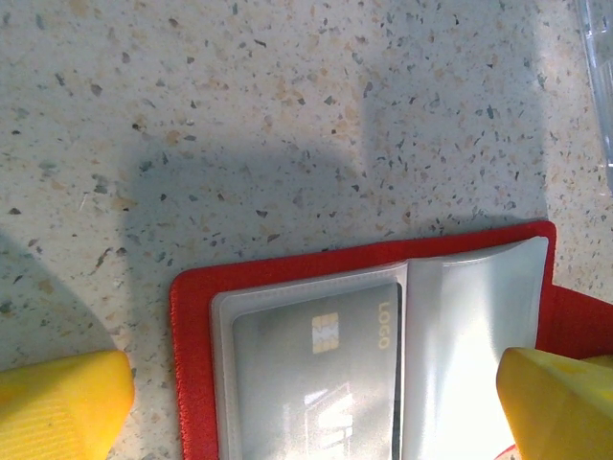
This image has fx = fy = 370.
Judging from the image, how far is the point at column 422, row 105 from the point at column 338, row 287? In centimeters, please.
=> about 6.5 centimeters
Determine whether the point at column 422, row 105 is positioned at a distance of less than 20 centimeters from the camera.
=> yes
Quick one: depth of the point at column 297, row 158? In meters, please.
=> about 0.105 meters
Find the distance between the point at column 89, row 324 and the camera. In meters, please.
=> about 0.088 meters
